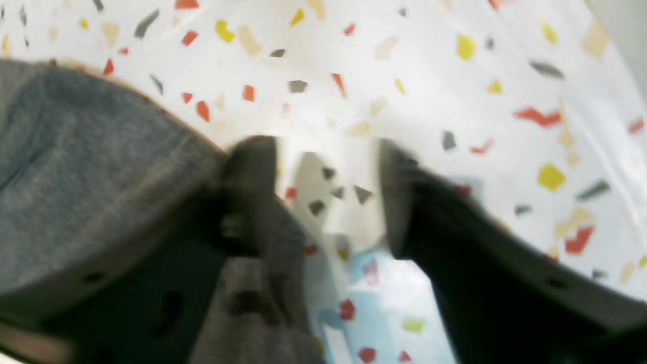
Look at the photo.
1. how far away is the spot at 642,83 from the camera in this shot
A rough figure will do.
Approx. 12 cm
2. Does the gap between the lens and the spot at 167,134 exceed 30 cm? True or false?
False
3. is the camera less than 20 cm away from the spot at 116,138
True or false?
True
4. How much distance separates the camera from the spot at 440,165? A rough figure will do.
Approx. 14 cm
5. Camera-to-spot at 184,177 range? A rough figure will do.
Approx. 13 cm
